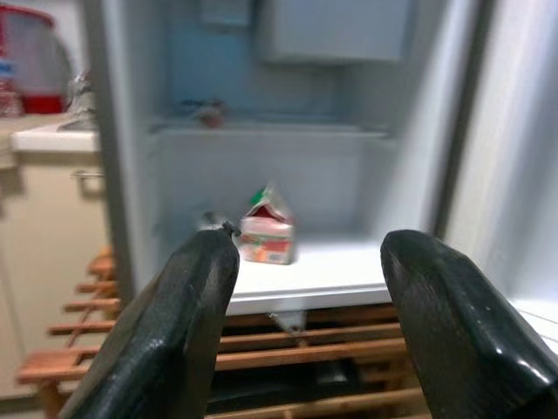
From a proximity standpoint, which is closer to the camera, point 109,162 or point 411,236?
point 411,236

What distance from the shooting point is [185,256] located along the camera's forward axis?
77 millimetres

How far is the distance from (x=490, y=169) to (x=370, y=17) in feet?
0.823

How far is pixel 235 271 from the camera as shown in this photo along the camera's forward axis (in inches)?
3.98

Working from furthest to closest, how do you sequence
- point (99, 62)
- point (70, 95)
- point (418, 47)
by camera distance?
point (70, 95), point (418, 47), point (99, 62)

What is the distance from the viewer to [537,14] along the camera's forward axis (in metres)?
0.304

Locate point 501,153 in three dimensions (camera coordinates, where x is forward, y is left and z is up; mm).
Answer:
(344, -217, 53)

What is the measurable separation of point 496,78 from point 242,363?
40.5 cm

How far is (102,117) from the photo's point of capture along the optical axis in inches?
13.99

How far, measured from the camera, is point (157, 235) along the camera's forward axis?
47.4 centimetres

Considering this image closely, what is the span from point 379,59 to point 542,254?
12.17 inches

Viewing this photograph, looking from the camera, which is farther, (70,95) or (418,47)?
(70,95)

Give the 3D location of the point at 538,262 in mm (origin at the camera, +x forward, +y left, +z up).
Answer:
(370, -273, -58)

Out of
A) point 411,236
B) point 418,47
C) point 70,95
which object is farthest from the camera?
point 70,95

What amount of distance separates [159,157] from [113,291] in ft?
0.693

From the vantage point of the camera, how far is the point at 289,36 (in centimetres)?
44.9

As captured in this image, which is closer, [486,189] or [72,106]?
[486,189]

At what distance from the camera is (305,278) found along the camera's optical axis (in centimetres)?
48.6

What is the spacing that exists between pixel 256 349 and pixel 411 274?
1.260 feet

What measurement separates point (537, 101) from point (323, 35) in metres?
0.257

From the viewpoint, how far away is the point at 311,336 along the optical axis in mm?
442

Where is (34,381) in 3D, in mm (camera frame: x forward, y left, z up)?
(370, 263, -185)

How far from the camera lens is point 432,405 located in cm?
7.6
